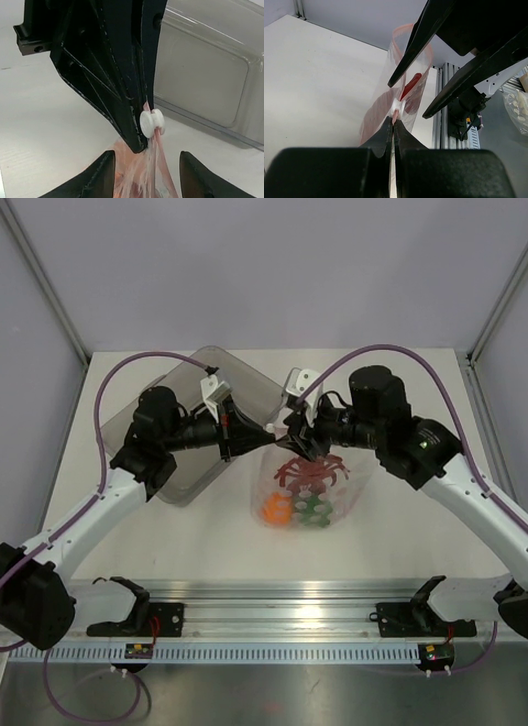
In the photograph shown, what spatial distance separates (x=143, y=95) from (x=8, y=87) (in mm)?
411

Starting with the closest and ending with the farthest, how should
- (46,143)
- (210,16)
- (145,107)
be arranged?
(145,107) < (46,143) < (210,16)

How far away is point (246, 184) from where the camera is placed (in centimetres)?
47.8

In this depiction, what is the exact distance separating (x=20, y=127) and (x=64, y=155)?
0.298 feet

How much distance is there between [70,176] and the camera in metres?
0.45

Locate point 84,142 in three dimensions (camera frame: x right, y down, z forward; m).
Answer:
(-0.085, 0.078, 0.471)

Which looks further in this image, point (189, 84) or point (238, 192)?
point (189, 84)

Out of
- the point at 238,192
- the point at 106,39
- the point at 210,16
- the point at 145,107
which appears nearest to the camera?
the point at 238,192

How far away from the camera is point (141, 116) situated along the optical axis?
0.16 metres

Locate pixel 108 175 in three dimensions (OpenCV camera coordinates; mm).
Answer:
(-11, 37, 123)

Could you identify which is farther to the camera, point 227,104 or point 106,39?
point 227,104

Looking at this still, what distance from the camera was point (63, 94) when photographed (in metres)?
0.50

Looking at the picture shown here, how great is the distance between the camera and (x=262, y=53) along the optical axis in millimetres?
597

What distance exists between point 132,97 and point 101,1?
0.178 ft

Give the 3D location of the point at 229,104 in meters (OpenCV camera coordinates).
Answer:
(0.209, 0.011, 0.545)

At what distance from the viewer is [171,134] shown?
1.638 feet

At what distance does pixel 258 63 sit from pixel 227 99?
129mm

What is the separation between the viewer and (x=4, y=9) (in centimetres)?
56.4

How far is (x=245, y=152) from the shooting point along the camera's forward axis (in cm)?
50.5

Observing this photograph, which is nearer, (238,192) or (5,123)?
(238,192)

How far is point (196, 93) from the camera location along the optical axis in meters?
0.55

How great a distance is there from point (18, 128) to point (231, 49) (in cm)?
48.0

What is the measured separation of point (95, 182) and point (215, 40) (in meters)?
0.57
